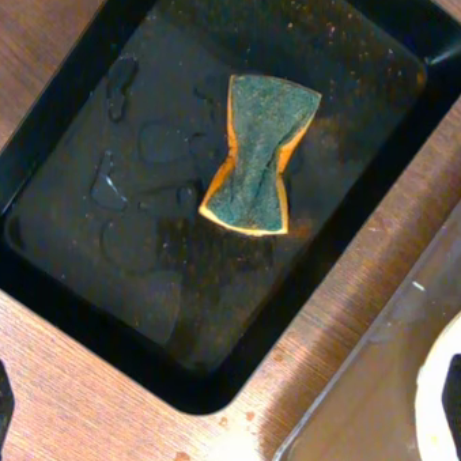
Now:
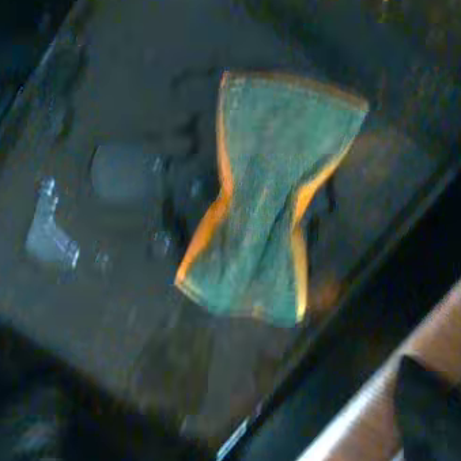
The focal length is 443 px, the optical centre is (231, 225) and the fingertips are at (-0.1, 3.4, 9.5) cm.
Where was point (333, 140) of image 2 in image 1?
[301, 115]
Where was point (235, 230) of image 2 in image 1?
[240, 173]
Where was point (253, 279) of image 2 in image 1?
[252, 205]
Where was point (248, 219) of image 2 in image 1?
[247, 165]
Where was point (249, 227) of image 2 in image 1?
[249, 171]
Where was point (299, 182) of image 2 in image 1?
[281, 142]
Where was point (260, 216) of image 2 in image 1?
[256, 164]
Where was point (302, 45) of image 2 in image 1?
[279, 60]
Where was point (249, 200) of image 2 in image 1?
[248, 153]
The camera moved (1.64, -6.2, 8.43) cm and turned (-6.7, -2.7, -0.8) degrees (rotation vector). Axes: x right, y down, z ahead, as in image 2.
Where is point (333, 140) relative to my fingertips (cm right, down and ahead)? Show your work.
Same point in image 1: (301, 115)
Lens distortion: small
Without the rotation = (301, 115) rotated by (6.7, 2.7, 0.8) degrees = (328, 58)
Parallax in y = 58 - 140 = -82 px
Pixels from centre = 58 - 225 = -167 px
Depth = (focal length * move down - pixels from centre * move ahead) / parallax = (443 * (-6.2) - (-167) * 8.43) / (-82) = (-2746.6 - (-1407.81)) / (-82) = -1338.79 / (-82) = 16.3 cm
Right of the camera = (x - centre x) * depth / focal length = (333 - 231) * 16.3 / 443 = 3.8 cm
Down from the camera = (y - centre y) * depth / focal length = (140 - 225) * 16.3 / 443 = -3.1 cm
From the fingertips = (right, down, depth) - fingertips = (3.8, -3.1, 16.3) - (-0.1, 3.4, 9.5) = (3.9, -6.5, 6.8) cm
Between the fingers? no
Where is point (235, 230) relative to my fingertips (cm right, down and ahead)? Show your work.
Same point in image 1: (240, 173)
Lens distortion: small
Without the rotation = (240, 173) rotated by (6.7, 2.7, 0.8) degrees = (262, 120)
Parallax in y = 120 - 230 = -110 px
Pixels from centre = 120 - 225 = -105 px
Depth = (focal length * move down - pixels from centre * move ahead) / parallax = (443 * (-6.2) - (-105) * 8.43) / (-110) = (-2746.6 - (-885.15)) / (-110) = -1861.45 / (-110) = 16.9 cm
Right of the camera = (x - centre x) * depth / focal length = (235 - 231) * 16.9 / 443 = 0.2 cm
Down from the camera = (y - centre y) * depth / focal length = (230 - 225) * 16.9 / 443 = 0.2 cm
From the fingertips = (right, down, depth) - fingertips = (0.2, 0.2, 16.9) - (-0.1, 3.4, 9.5) = (0.3, -3.2, 7.4) cm
Between the fingers? no
